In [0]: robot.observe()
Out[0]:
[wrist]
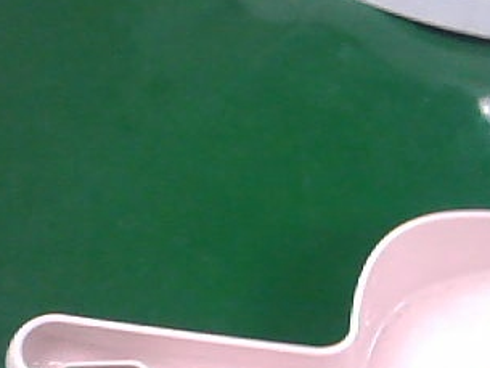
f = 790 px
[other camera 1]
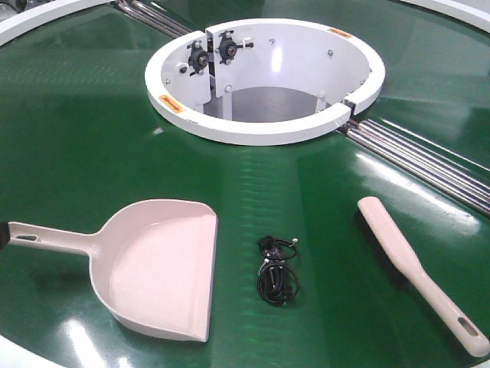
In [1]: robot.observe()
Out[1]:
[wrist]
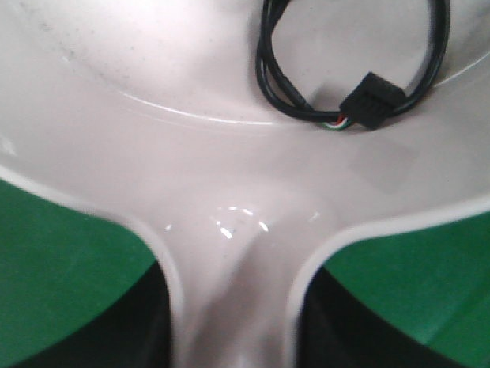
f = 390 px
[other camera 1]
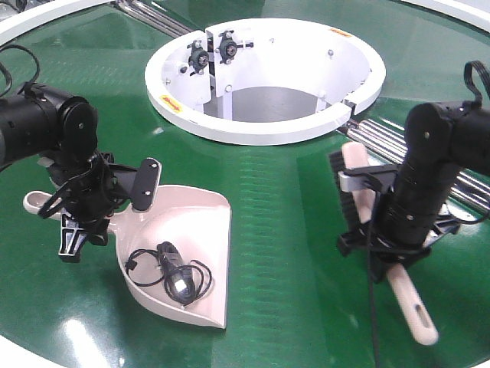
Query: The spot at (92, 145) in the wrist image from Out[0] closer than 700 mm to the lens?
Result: Yes.
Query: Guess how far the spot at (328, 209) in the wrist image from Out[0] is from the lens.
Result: Somewhere near 444 mm.
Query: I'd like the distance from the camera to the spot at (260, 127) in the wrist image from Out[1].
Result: It's roughly 159 mm from the lens.
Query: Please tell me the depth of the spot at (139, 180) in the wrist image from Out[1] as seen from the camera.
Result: Its depth is about 125 mm.
